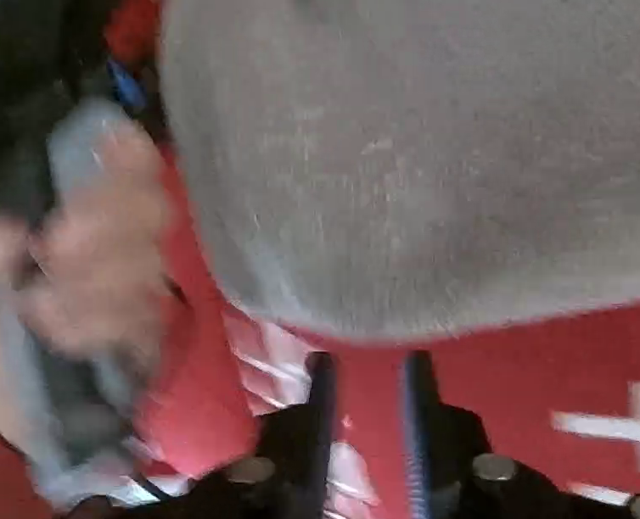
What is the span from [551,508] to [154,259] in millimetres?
128

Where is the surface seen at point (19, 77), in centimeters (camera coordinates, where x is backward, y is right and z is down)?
(-11.2, -7.7, -4.5)

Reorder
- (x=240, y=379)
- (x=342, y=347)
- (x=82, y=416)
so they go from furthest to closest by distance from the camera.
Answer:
(x=240, y=379) → (x=342, y=347) → (x=82, y=416)

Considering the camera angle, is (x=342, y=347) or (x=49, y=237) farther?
(x=342, y=347)

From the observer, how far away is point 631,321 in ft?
0.433

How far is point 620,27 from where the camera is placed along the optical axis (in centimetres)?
11.2

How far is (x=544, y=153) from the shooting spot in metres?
0.139

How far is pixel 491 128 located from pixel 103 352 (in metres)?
0.133

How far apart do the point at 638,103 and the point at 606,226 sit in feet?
0.114

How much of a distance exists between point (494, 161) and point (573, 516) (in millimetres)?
110

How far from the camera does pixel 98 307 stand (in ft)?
0.461

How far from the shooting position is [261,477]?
0.090 m

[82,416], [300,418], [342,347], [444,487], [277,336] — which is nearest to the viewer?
[444,487]

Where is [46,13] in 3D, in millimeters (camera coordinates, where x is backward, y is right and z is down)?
(-108, -70, -60)

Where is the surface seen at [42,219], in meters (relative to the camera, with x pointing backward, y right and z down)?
(-0.129, -0.076, -0.010)

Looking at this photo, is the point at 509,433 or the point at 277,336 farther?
the point at 277,336

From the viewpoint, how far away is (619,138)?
0.119 metres

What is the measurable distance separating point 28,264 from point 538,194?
15.0 centimetres

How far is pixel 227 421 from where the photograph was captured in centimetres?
50.1

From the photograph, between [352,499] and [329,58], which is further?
[352,499]

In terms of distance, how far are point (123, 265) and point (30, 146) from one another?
0.143ft

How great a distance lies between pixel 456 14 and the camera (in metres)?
0.156

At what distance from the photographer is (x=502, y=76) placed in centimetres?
14.6
